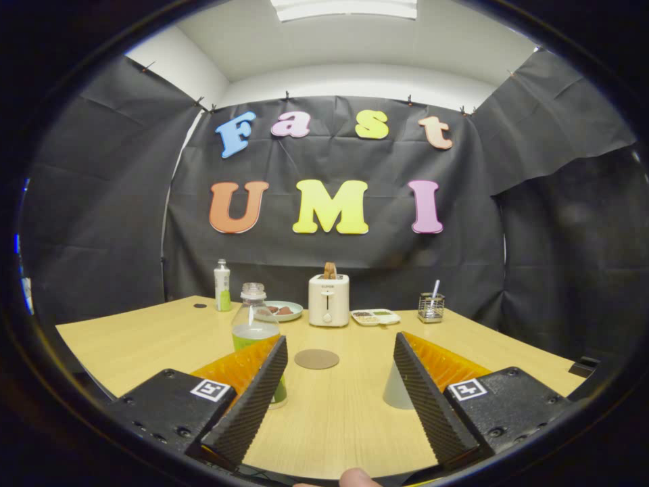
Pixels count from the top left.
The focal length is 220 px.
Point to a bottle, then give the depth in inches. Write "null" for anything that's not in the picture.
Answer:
255,331, 8 inches
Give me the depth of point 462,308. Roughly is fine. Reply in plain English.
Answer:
Point 462,308 appears at a camera distance of 33 inches.
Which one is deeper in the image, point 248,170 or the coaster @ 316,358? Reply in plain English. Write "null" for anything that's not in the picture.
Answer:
Ranking the coaster @ 316,358 and point 248,170 by depth, the farther comes out as point 248,170.
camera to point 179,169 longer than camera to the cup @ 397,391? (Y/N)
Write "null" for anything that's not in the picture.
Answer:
Y
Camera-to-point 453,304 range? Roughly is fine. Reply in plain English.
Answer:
From the lens, point 453,304 is about 34 inches away.
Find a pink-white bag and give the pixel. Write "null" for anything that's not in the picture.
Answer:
null
